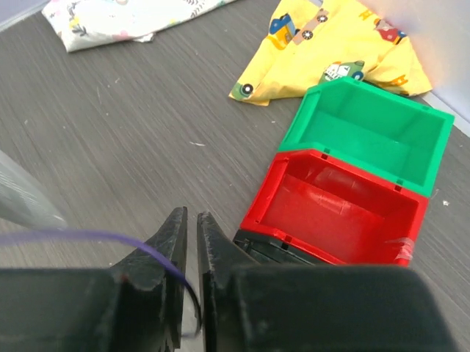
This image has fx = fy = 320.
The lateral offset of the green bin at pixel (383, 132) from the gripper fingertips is 27.7 centimeters right.
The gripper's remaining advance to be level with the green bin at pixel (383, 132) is 26.7 centimeters.
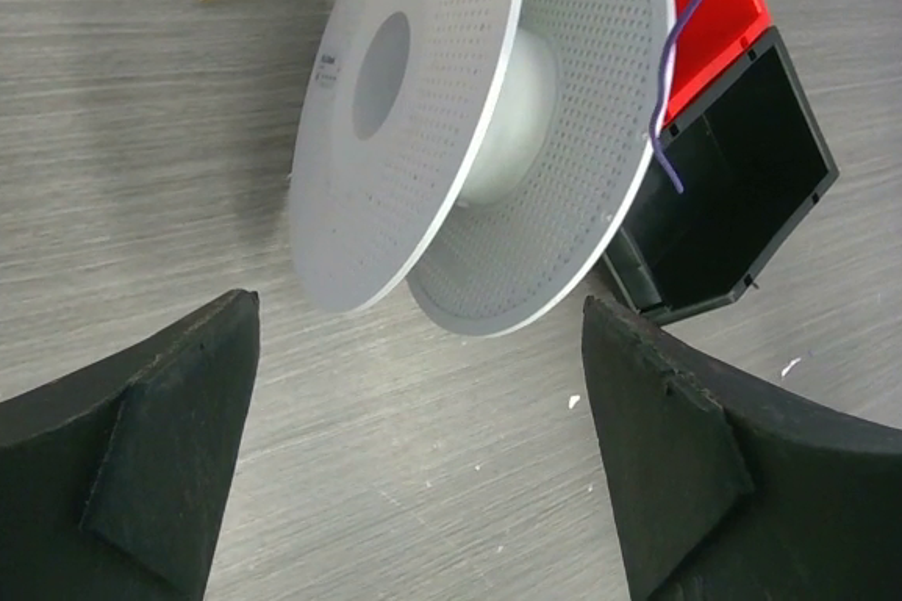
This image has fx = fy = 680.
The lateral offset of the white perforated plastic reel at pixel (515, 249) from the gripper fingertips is 3.7 centimeters right.
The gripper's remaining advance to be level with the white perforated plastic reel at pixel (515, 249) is 8.8 centimeters.
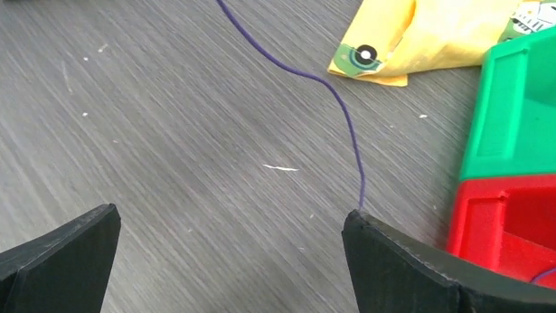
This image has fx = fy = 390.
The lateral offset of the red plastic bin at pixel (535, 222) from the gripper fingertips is 19.1 centimeters right.
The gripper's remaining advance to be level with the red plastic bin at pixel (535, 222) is 4.8 centimeters.
